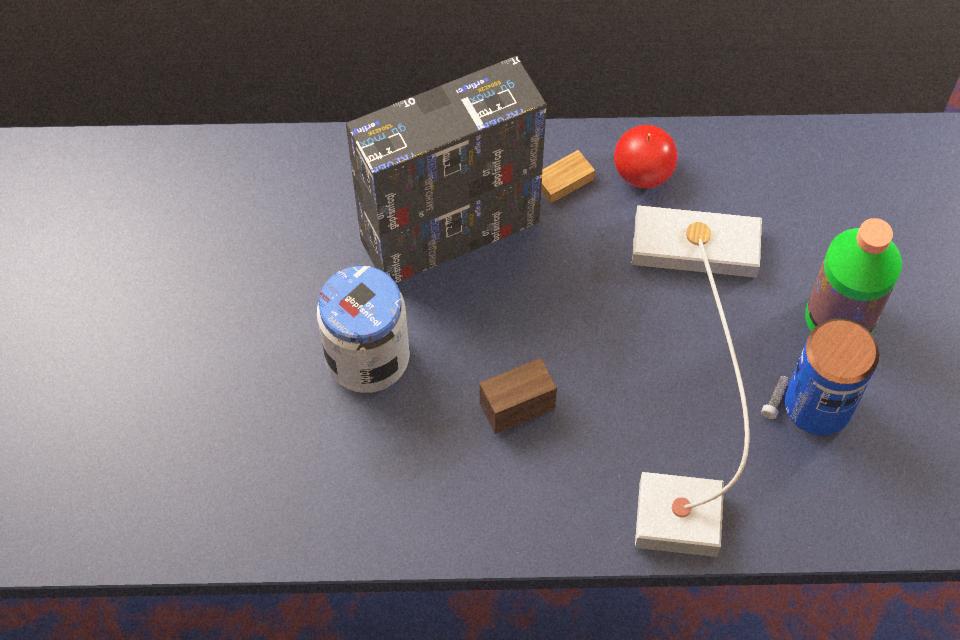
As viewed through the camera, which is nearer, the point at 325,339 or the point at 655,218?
the point at 325,339

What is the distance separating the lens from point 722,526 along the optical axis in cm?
148.5

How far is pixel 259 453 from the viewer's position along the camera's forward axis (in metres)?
1.520

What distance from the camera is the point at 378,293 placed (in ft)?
4.818

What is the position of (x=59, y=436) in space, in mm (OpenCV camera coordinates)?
(-403, 112, 1528)

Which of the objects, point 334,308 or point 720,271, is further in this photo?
point 720,271

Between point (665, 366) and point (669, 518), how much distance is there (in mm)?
173

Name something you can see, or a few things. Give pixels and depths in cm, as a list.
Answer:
- bolt (775, 399): 153.3 cm
- jar (363, 329): 145.1 cm

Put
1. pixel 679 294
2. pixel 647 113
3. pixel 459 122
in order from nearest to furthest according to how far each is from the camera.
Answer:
pixel 459 122 → pixel 679 294 → pixel 647 113

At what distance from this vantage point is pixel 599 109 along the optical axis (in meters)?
2.240

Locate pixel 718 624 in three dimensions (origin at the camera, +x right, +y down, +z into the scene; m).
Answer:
(0.334, 0.426, 2.231)

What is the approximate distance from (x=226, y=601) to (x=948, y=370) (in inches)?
44.15

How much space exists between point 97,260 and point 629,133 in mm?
557

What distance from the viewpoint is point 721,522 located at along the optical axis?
145.6cm

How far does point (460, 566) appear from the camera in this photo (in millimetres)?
1467

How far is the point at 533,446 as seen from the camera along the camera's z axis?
1523 mm

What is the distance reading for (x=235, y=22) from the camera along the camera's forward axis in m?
2.056

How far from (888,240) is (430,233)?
433 millimetres
